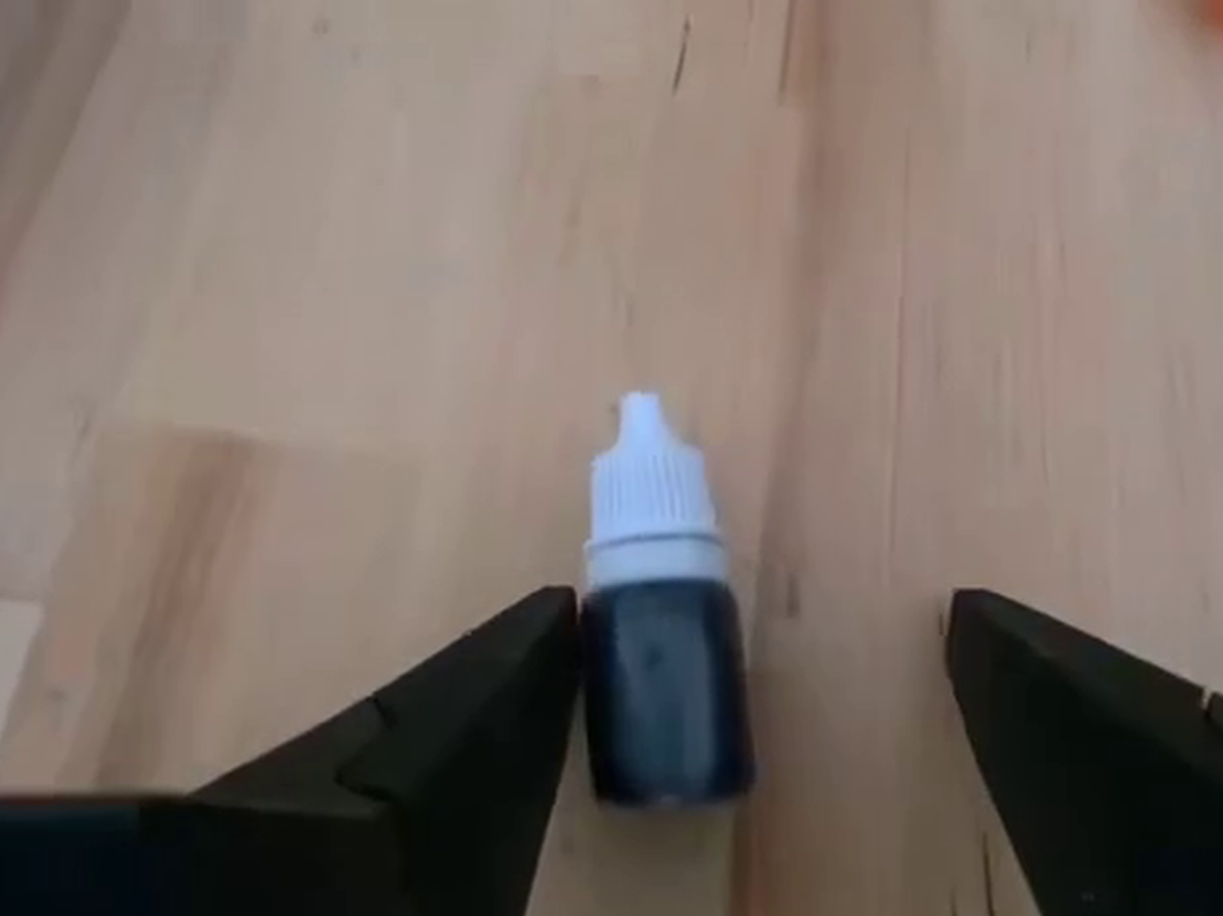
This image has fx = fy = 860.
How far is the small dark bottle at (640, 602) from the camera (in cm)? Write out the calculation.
True span ≈ 1.6 cm
Edges: (584, 608), (729, 593)
Span in pixels = √((729 - 584)² + (608 - 593)²) = 146 px
Distance from the camera = focal length · true span / span in pixels = 860 · 1.6 / 146 = 9.4 cm
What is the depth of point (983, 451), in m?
0.109
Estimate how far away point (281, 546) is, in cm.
10.4
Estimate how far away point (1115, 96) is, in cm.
12.4
